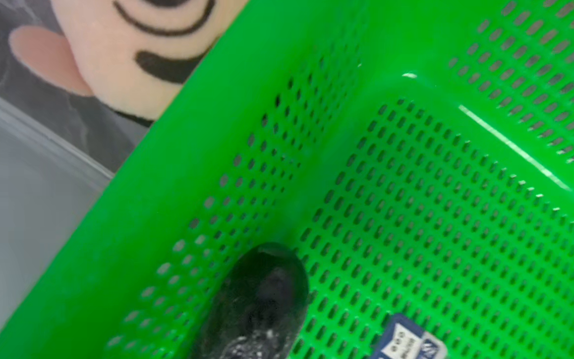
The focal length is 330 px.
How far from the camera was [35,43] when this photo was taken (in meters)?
0.127

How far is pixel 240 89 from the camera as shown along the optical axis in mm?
98

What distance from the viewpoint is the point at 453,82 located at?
0.185 meters

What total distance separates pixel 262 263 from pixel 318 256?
0.041 meters

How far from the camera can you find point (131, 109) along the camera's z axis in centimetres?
12.9

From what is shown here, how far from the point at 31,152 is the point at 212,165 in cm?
13.1

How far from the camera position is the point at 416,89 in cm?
19.2

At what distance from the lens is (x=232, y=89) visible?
9.6 cm

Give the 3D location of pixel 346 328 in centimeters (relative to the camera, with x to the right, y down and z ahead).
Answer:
(3.1, 7.3, 16.4)

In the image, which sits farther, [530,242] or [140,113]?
[530,242]

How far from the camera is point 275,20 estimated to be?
0.101 metres

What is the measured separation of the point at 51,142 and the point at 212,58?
0.136 meters

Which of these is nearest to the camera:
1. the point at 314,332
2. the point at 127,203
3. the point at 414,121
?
the point at 127,203

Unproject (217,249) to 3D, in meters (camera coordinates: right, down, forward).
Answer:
(-0.026, 0.025, 0.127)

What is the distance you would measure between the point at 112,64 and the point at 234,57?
0.048 meters

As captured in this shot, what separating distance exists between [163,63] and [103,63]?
2.0cm

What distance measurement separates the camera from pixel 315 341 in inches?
6.40

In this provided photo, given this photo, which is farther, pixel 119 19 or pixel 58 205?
pixel 58 205

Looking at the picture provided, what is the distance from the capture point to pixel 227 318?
0.431ft

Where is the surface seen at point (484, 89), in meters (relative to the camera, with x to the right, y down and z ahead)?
(0.111, -0.047, 0.178)

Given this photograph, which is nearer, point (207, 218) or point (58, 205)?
point (207, 218)

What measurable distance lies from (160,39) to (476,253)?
0.179 meters

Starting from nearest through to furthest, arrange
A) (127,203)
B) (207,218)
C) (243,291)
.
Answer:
(127,203)
(207,218)
(243,291)
